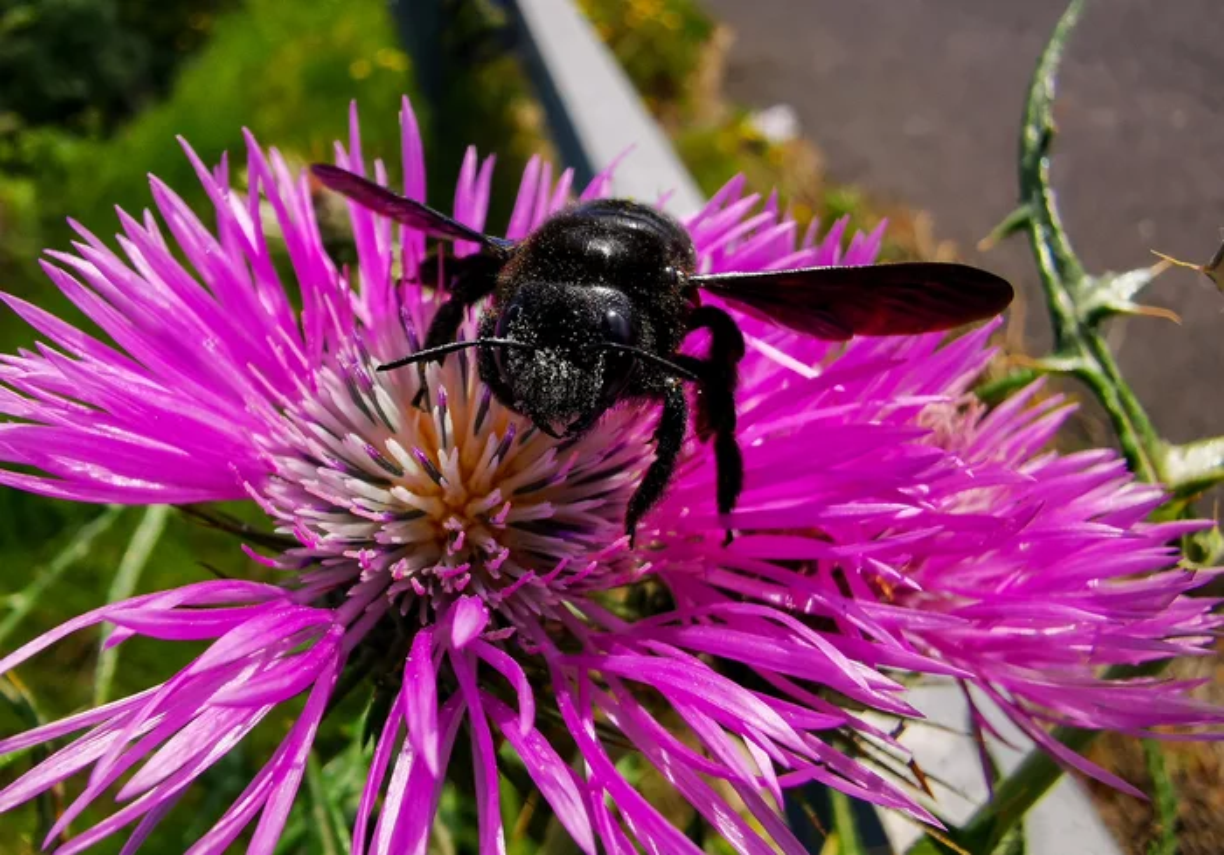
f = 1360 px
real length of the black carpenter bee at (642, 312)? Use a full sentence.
Taking its longest dimension, the black carpenter bee at (642, 312) measures about 3.4 centimetres.
